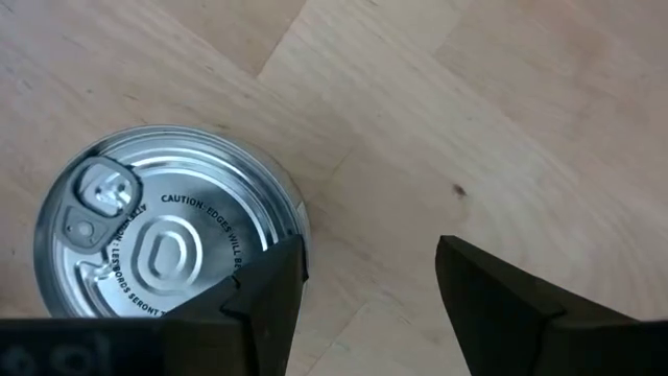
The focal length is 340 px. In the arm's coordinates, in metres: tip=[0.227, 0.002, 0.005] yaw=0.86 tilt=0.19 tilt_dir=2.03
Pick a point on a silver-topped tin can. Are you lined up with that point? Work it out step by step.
Silver-topped tin can: at (157, 251)
Where the gripper would land: (363, 236)
Offset right in the picture ≈ -0.070 m
Offset up in the picture ≈ -0.003 m
Picture right, in the arm's axes = (cos(yaw), sin(yaw)) = (cos(0.86), sin(0.86)) = (0.652, 0.758)
Picture up, in the arm's axes = (-sin(yaw), cos(yaw)) = (-0.758, 0.652)
Move = offset right * picture right + offset up * picture up = -0.070 * (0.652, 0.758) + (-0.003) * (-0.758, 0.652) = (-0.043, -0.055) m
Target = tip + move = (0.227, 0.002) + (-0.043, -0.055) = (0.184, -0.053) m
Distance to move = sqrt((-0.043)^2 + (-0.055)^2) = 0.070 m
Lined up (within 0.02 m)? 0.070 >= 0.02, so no
